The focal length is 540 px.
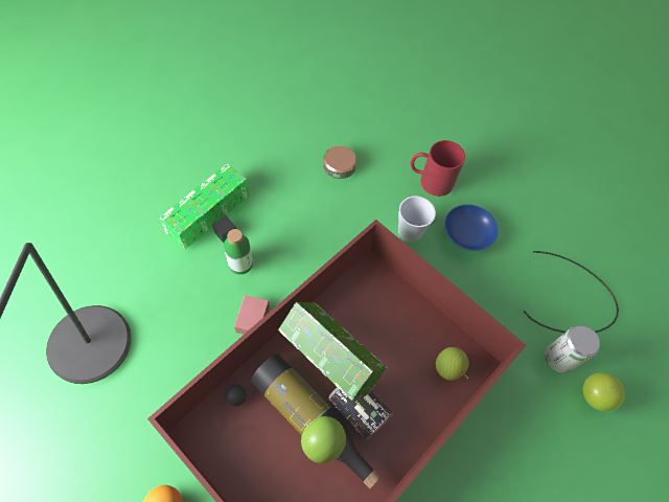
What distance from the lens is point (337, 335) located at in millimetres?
1001

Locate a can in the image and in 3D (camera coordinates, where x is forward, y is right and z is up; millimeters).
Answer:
[572,348], at (1051, 465, -191)

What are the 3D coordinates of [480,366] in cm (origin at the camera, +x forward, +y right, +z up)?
(114.4, 31.0, -24.6)

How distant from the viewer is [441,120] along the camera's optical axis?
1476 mm

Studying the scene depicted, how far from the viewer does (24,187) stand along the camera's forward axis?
130.4 cm

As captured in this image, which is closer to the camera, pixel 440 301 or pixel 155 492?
pixel 155 492

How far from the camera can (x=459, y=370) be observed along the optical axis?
107.7cm

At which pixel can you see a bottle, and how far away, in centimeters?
[238, 252], 114.0 centimeters

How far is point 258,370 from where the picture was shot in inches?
41.09

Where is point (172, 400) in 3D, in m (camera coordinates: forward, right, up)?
(0.965, -0.290, -0.267)

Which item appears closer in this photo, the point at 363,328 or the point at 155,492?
the point at 155,492

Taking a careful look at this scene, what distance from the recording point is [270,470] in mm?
1026

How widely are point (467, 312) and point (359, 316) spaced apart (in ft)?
0.766

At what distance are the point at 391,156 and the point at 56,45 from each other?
1011 mm

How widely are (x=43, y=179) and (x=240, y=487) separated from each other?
0.877 m

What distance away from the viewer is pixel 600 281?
1.259 meters

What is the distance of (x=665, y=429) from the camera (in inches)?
43.44

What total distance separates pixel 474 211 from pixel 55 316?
980 millimetres

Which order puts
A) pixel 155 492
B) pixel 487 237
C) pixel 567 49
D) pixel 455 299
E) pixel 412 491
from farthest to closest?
1. pixel 567 49
2. pixel 487 237
3. pixel 455 299
4. pixel 412 491
5. pixel 155 492

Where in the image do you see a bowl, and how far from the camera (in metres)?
(470, 227), 1.310 metres

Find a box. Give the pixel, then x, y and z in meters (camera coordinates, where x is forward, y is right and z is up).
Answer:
(332,349), at (0.985, -0.003, -0.181)
